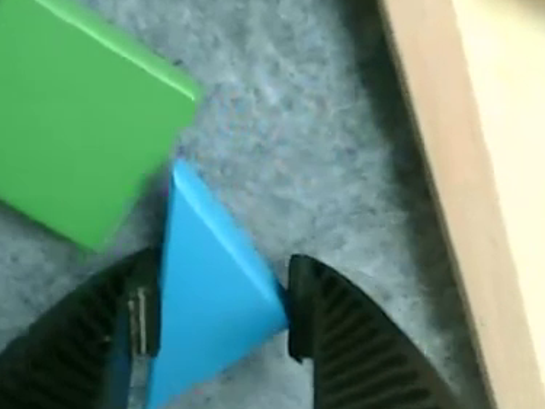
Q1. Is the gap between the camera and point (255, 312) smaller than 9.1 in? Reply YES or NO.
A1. YES

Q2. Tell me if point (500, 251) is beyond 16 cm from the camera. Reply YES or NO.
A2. NO

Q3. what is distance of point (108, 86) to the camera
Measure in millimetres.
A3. 98 mm

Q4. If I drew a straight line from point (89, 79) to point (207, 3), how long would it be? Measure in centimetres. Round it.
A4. 2 cm

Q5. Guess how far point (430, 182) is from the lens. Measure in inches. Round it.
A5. 4 in

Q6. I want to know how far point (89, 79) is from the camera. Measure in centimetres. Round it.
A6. 10 cm

